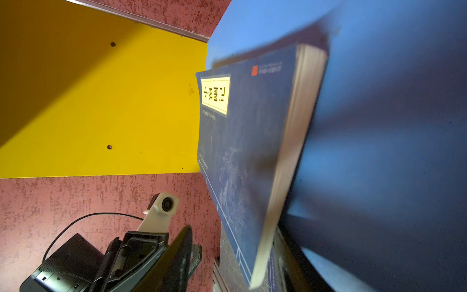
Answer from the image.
**With equal real widths, which would appear narrower in the image: the yellow label located at 214,86 or the book located at 258,94?**
The yellow label

**Assuming identical actual sizes, which would cover more pixels: the book located at 258,94 or the yellow label located at 214,86?**
The book

